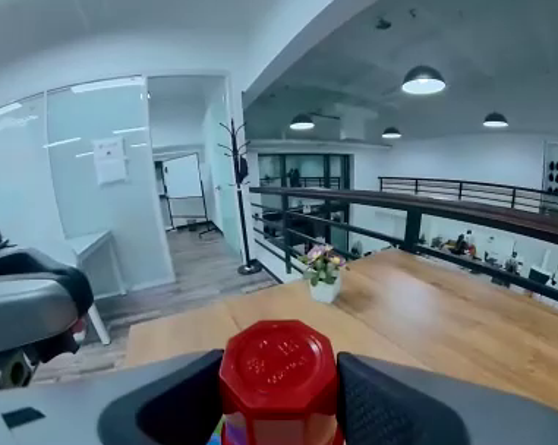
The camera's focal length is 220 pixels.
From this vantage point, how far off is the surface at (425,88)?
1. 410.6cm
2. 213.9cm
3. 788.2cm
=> 2. 213.9cm
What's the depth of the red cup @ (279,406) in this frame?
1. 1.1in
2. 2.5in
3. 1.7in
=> 2. 2.5in
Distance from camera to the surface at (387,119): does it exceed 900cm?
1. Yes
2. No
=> 2. No
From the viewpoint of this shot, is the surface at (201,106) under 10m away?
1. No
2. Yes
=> 2. Yes
